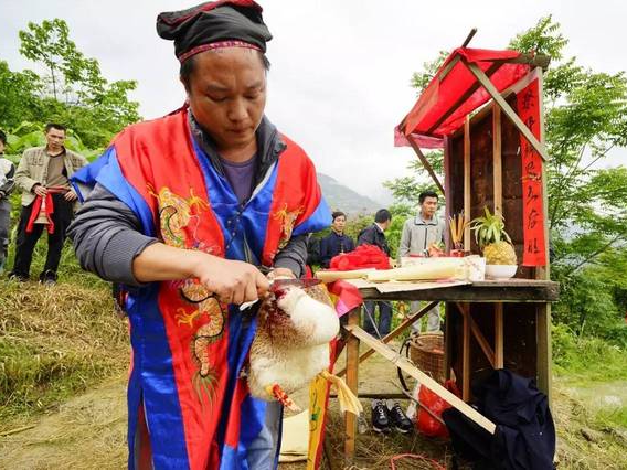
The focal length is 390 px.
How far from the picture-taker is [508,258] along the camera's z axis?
105 inches

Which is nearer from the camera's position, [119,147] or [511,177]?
[119,147]

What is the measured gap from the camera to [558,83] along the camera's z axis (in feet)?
29.5

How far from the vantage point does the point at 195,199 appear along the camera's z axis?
1.17 m

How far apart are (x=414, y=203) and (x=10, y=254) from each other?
10.4 m

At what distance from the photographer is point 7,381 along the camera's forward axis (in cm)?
416

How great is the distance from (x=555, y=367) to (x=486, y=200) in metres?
3.76

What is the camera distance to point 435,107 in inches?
150

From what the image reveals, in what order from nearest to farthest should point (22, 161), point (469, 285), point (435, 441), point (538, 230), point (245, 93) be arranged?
point (245, 93)
point (469, 285)
point (538, 230)
point (435, 441)
point (22, 161)

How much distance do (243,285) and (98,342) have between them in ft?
17.7

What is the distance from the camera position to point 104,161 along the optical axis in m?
1.13

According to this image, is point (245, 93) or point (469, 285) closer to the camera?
point (245, 93)

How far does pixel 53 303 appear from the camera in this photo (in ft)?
17.5

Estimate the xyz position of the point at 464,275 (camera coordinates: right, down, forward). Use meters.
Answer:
(0.97, 0.26, 2.46)

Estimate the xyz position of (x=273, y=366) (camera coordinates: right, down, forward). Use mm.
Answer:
(-114, 375, 1102)

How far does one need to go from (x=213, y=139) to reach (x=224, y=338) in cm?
63

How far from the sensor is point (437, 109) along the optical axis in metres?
3.87

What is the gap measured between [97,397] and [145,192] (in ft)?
14.1

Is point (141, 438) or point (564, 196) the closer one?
point (141, 438)

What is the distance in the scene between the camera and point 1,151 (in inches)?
235

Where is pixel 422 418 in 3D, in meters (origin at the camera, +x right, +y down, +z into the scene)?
(1.03, 1.73, 3.63)

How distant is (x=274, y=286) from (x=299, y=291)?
0.07 m

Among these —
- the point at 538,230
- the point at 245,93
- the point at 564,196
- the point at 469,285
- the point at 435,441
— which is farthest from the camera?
the point at 564,196
